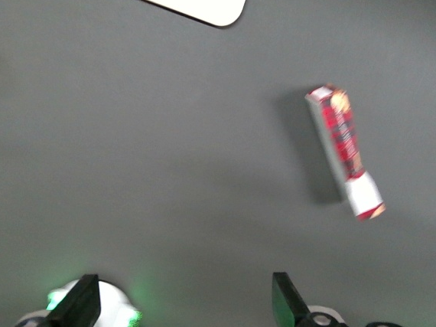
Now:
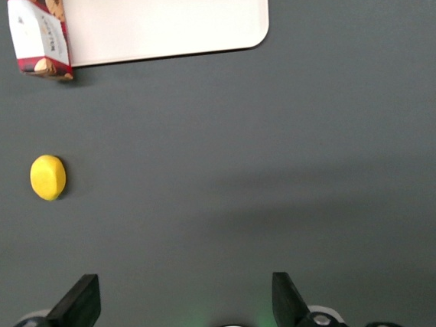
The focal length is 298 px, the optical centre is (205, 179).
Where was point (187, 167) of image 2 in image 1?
[113, 115]
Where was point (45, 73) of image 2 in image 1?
out of view
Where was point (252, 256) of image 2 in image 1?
[145, 225]
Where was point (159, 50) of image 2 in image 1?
out of view
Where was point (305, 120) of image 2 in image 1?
[241, 119]
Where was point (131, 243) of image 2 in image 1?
[31, 167]
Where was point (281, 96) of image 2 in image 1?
[228, 86]
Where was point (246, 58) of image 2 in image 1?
[209, 34]
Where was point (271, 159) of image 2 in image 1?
[196, 142]
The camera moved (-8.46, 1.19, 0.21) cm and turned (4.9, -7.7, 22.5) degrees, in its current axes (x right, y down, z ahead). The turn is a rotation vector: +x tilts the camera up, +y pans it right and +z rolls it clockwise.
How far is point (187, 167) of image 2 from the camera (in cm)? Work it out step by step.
In image 1: (113, 115)
Lens distortion: small
Without the rotation = (113, 115) rotated by (-4.9, 7.7, -22.5) degrees = (143, 173)
Disparity in x = 143 - 187 = -44 px
Pixels from centre = 143 - 205 = -62 px
Depth = (focal length × move right - pixels from centre × move ahead) / disparity = (298 × (-8.46) - (-62) × 0.21) / (-44) = (-2521.08 - (-13.02)) / (-44) = -2508.06 / (-44) = 57.0 cm
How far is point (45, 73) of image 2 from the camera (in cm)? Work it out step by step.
In image 1: out of view, so can't triangulate
Depth by eye ≈ 45.8 cm
